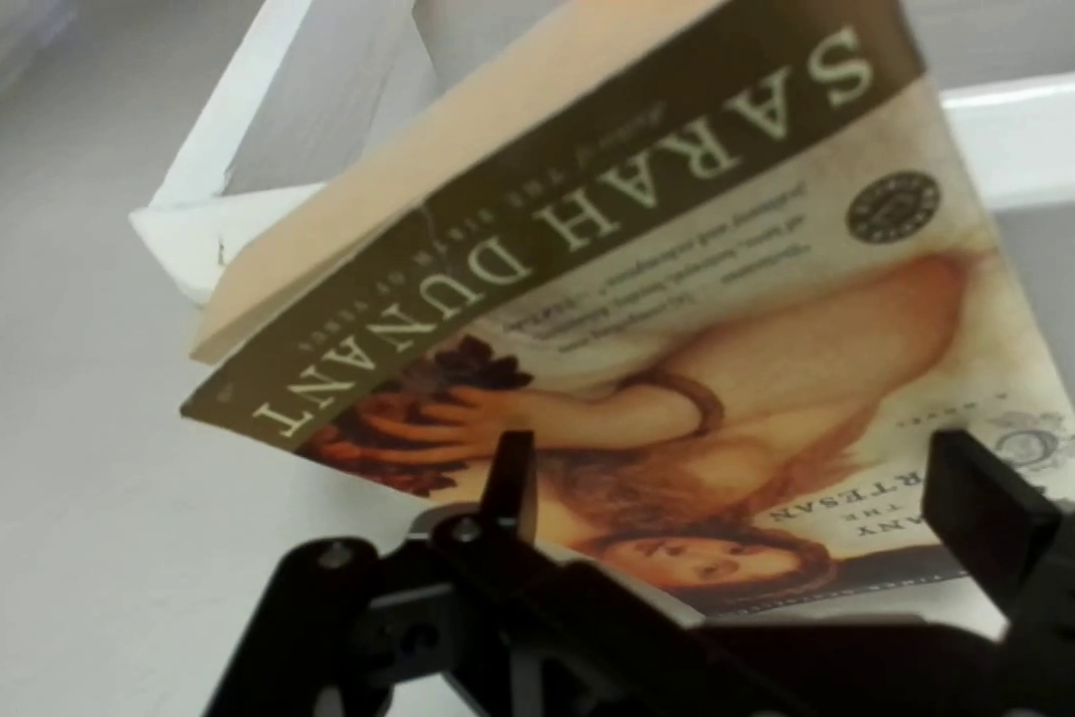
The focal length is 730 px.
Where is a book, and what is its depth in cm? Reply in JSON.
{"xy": [658, 265], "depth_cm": 11.6}
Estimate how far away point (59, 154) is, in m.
0.550
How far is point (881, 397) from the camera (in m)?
0.146
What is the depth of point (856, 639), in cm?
9.3
